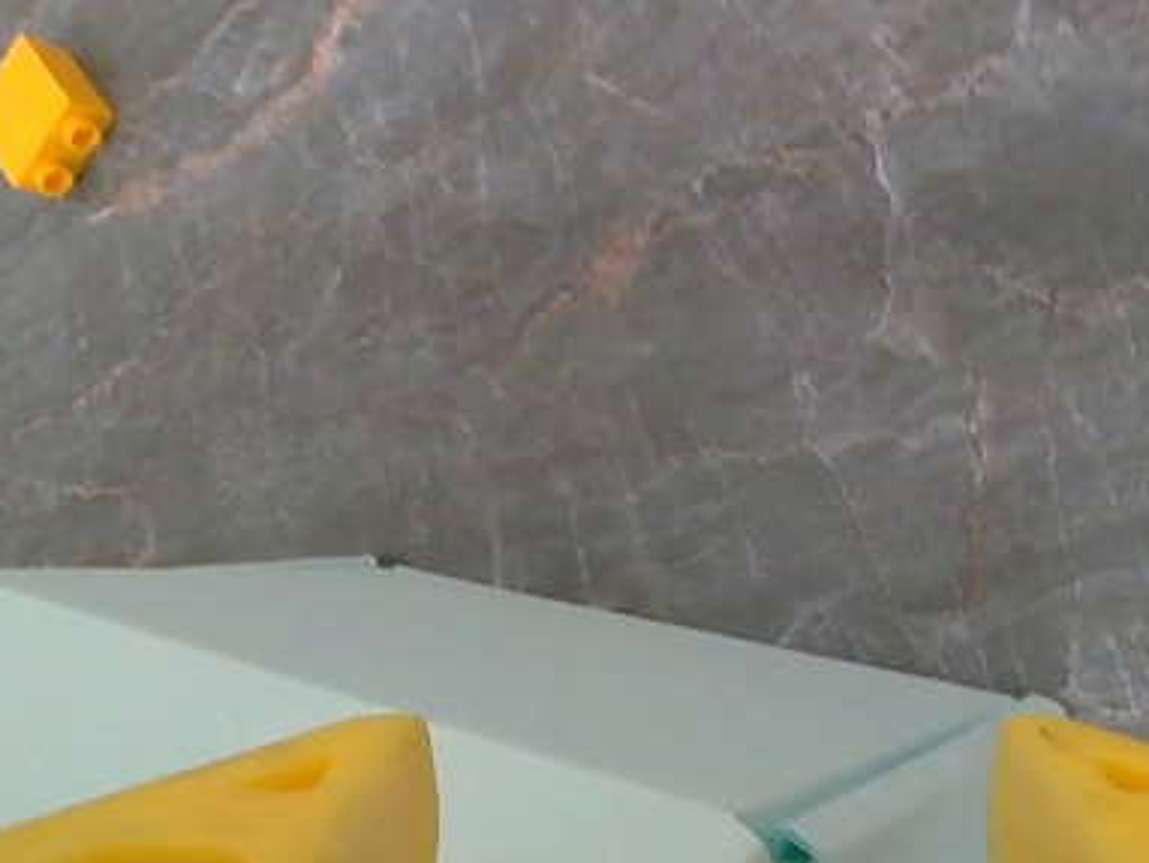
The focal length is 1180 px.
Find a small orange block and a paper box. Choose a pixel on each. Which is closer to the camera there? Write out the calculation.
Small orange block: at (40, 112), depth: about 33.7 cm
Paper box: at (714, 849), depth: about 10.9 cm
Depths: 10.9 < 33.7
Answer: paper box
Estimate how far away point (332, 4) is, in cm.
30.7
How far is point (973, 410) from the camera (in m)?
0.210
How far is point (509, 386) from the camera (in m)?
0.259
